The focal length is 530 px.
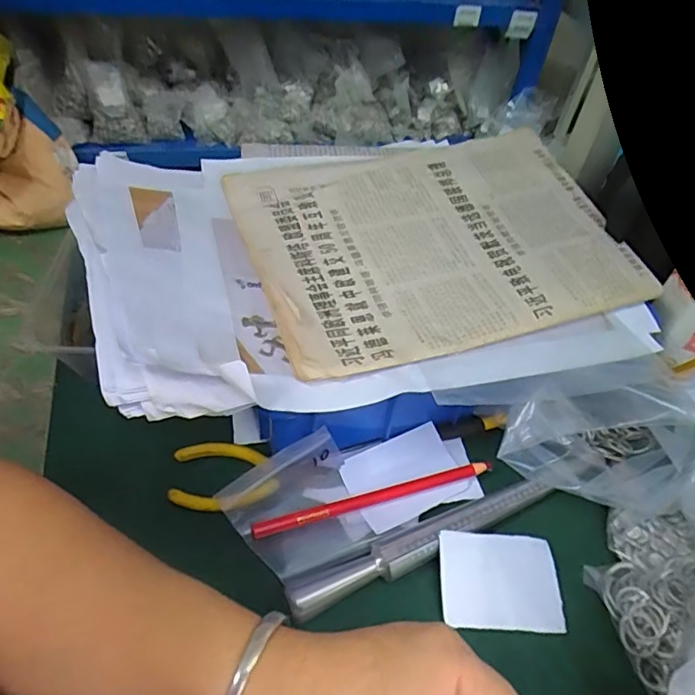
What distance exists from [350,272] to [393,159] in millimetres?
125

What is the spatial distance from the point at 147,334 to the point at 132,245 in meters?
0.084

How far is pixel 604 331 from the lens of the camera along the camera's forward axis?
0.355m

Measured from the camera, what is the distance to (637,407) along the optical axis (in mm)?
314

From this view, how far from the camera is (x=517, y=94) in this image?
1.633 meters

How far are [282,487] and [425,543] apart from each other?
3.87 inches

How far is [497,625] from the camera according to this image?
0.310 meters

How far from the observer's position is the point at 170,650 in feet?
0.668

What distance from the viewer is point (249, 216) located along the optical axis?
14.99 inches

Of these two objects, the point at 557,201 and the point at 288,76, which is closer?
the point at 557,201

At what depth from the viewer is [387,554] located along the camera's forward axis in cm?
31.8

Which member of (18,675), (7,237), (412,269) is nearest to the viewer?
(18,675)

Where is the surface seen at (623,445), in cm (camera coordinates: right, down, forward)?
(20.5, 7.2, 39.5)

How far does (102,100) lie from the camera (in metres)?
2.098

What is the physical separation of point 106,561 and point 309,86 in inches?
64.41

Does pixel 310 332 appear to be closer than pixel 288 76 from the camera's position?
Yes

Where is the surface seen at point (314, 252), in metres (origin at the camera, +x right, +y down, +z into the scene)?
(-0.022, -0.065, 0.365)

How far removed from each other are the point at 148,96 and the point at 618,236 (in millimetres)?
2018

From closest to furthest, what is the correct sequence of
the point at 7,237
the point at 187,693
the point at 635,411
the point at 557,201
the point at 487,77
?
the point at 187,693, the point at 635,411, the point at 557,201, the point at 487,77, the point at 7,237

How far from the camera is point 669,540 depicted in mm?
340

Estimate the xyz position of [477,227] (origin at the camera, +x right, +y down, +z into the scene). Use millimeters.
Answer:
(96, -89, 395)

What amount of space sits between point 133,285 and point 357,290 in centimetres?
13.7

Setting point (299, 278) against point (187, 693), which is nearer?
point (187, 693)
